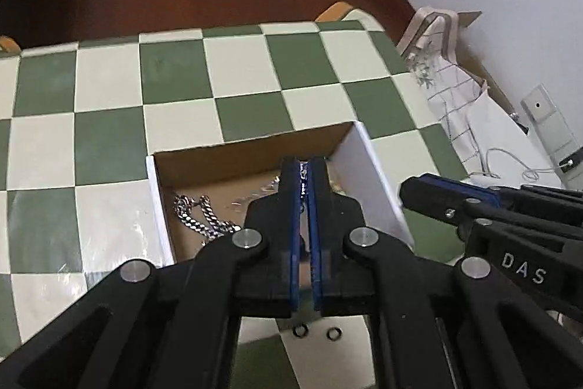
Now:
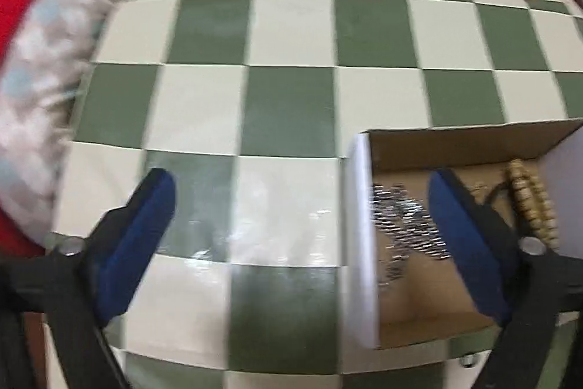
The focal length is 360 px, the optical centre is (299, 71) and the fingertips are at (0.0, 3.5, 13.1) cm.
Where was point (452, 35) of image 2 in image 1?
[244, 65]
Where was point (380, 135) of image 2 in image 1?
[163, 156]
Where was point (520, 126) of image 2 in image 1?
[286, 135]
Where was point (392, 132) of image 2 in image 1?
[173, 153]
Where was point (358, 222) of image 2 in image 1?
[157, 229]
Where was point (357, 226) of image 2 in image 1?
[157, 232]
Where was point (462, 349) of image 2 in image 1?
[292, 322]
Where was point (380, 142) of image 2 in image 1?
[168, 161]
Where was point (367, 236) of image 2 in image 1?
[164, 240]
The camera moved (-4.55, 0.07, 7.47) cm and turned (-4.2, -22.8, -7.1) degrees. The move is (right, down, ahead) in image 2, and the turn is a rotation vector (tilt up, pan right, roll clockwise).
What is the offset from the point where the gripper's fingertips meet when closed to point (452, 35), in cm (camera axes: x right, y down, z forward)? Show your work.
Match in image 1: (244, 65)
Lens distortion: too large to triangulate
Estimated depth: about 32.2 cm
Right of the camera: about 14.7 cm
Down from the camera: about -3.5 cm
From the fingertips = (right, down, depth) - fingertips = (14.7, -3.5, 32.2) - (0.0, 3.5, 13.1) = (14.7, -7.0, 19.1) cm
Would closing now pinch that exact spot? no
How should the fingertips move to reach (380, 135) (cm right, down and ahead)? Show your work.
Match in image 1: (163, 156)
Lens distortion: too large to triangulate
Estimated depth: about 19.9 cm
Right of the camera = (x - centre x) * depth / focal length = (380 - 299) * 19.9 / 360 = 4.5 cm
Down from the camera = (y - centre y) * depth / focal length = (135 - 71) * 19.9 / 360 = 3.5 cm
From the fingertips = (right, down, depth) - fingertips = (4.5, 3.5, 19.9) - (0.0, 3.5, 13.1) = (4.5, 0.0, 6.8) cm
Would closing now pinch that exact spot? no
